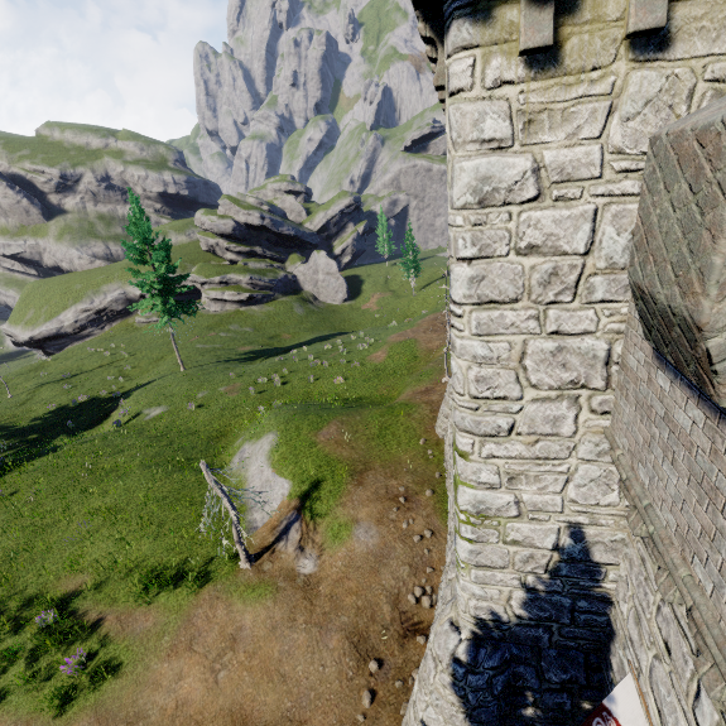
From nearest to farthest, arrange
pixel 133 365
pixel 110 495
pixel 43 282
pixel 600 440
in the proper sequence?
pixel 600 440 < pixel 110 495 < pixel 133 365 < pixel 43 282

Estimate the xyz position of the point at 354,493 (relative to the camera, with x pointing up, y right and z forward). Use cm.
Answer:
(-501, -32, 1557)

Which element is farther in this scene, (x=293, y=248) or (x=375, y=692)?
(x=293, y=248)

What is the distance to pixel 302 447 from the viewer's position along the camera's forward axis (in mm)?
18295

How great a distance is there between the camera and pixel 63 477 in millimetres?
21696

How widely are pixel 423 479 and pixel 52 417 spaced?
112ft

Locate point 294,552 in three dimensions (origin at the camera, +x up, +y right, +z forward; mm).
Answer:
(-6719, -2399, 14425)

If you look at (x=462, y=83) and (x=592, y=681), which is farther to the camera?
(x=592, y=681)

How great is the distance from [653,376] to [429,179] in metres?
84.0

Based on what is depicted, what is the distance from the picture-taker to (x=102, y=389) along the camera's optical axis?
38964 millimetres

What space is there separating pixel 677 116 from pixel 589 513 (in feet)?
17.9

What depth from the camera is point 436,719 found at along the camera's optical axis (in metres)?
8.27

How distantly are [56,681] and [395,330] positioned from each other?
29.8 meters

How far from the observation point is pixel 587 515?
635 centimetres

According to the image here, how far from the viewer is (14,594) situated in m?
15.9

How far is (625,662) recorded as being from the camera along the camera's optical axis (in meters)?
6.36

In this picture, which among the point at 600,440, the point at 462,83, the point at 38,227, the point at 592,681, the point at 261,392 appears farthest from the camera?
the point at 38,227

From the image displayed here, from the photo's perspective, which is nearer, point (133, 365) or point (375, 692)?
point (375, 692)

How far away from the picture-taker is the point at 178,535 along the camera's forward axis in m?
16.9

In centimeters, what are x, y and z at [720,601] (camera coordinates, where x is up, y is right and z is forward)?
(-191, 286, 313)

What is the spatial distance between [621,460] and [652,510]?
35.4 inches

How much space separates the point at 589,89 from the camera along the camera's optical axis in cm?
420

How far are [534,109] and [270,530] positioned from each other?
1564 centimetres
